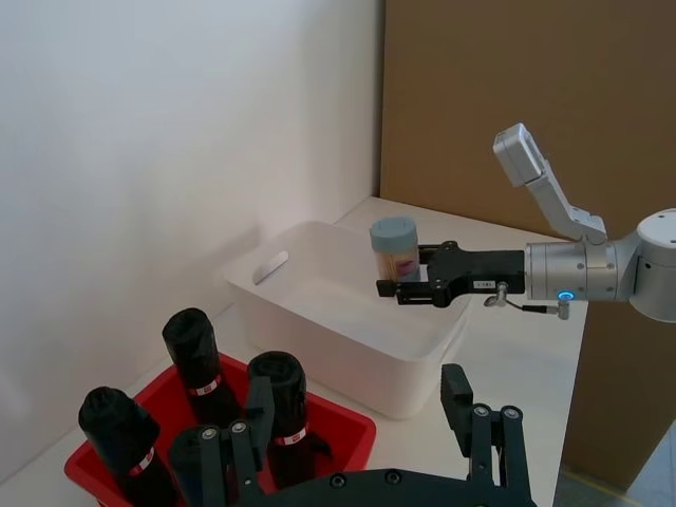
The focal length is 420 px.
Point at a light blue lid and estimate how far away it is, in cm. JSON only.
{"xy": [393, 235], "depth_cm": 42.7}
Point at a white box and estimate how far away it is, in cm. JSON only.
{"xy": [378, 351], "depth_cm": 42.2}
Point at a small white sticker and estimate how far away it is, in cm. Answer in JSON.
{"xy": [487, 284], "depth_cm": 41.0}
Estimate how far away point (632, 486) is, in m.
1.06
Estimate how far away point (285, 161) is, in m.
0.69
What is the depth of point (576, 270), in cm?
37.0
